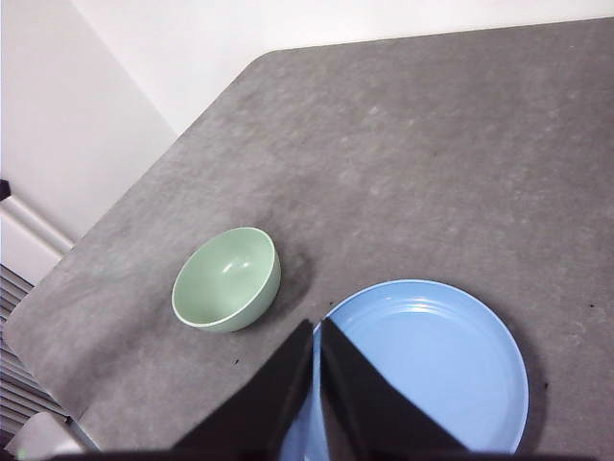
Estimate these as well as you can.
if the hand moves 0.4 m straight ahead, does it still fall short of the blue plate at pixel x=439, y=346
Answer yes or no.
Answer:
no
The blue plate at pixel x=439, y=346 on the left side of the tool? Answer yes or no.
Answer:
no
